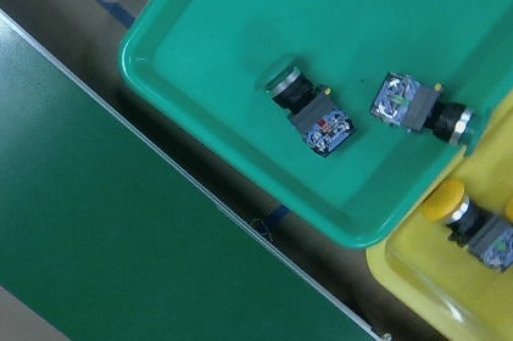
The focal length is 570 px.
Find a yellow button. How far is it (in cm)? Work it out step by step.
Position in the image: (445, 200)
Edge pixels: (427, 218), (462, 183)
Span in pixels = √((462 - 427)² + (218 - 183)²) = 49 px
Real span ≈ 3.8 cm
Depth = focal length × real span / span in pixels = 570 × 3.8 / 49 = 44.2 cm
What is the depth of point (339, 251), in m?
0.475
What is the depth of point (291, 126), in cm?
45.0
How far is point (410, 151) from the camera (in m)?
0.449
